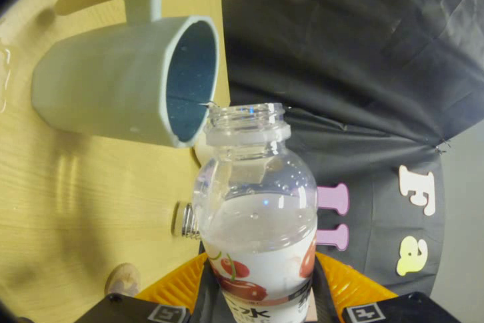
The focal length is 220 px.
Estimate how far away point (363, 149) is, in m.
1.083
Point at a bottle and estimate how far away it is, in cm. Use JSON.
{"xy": [255, 185], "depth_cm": 9.4}
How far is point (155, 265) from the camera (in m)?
0.366
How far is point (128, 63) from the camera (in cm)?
7.5
